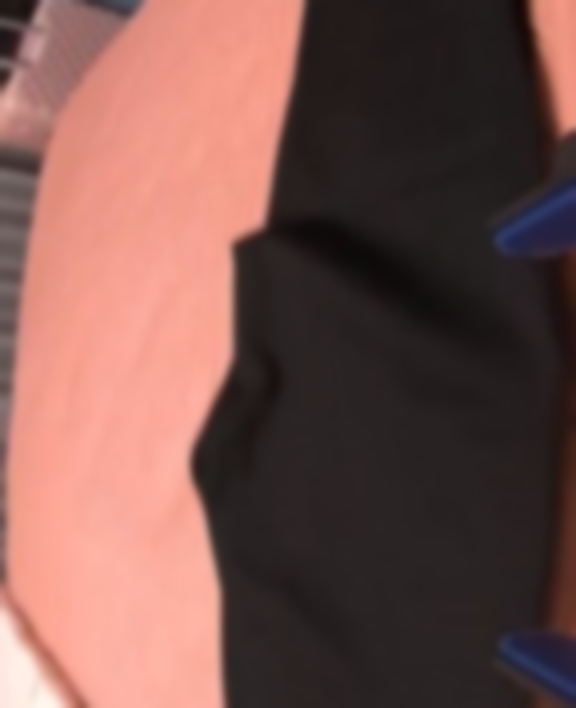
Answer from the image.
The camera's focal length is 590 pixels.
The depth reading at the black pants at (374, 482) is 0.287 meters.
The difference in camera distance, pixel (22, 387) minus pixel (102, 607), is 0.519 meters.
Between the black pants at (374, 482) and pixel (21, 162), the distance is 1.713 meters.
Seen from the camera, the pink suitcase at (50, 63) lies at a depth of 1.370 meters.
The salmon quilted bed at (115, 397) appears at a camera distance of 0.646 meters.
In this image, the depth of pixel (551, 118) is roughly 0.248 meters.
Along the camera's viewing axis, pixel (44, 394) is 0.953 meters out.
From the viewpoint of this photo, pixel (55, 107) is 1.391 meters away.
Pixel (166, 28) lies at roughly 0.771 meters from the camera.
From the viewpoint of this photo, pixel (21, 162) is 1.618 meters away.
